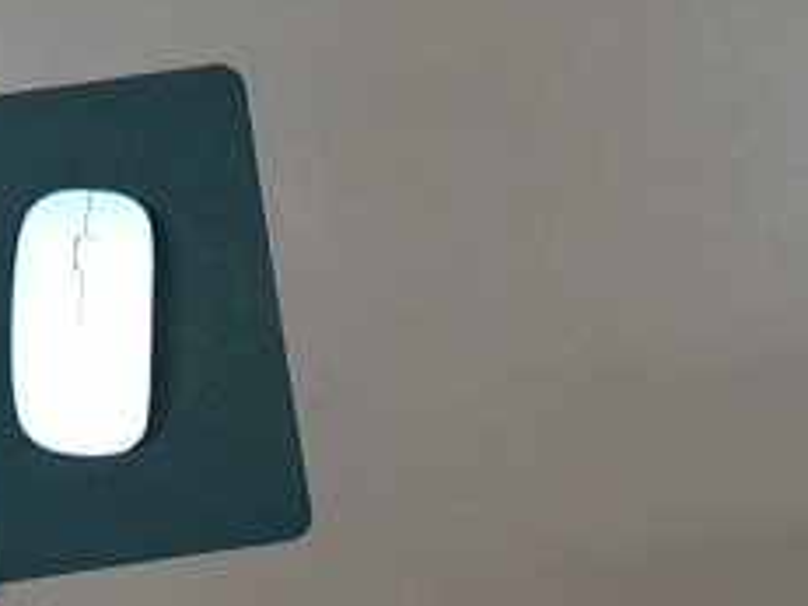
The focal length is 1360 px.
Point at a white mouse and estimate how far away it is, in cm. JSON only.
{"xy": [82, 303], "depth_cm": 56.7}
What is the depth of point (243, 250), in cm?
58.6
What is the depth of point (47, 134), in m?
0.575
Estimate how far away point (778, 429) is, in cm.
61.0
